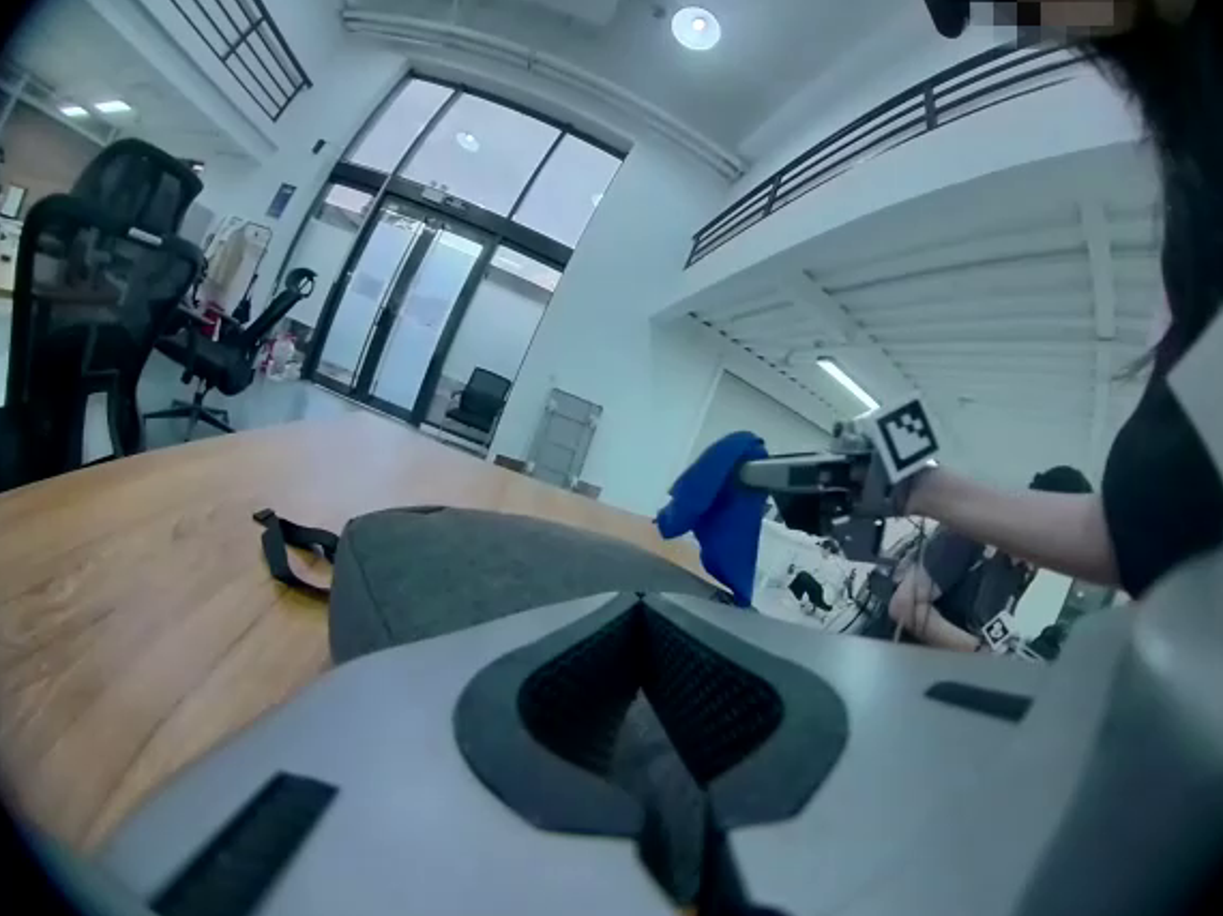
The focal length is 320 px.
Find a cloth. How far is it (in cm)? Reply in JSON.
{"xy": [715, 505], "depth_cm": 31.7}
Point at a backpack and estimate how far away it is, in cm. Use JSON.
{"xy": [481, 563], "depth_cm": 18.2}
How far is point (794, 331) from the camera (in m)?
3.250
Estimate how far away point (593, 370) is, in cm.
381.2
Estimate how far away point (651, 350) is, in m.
4.015
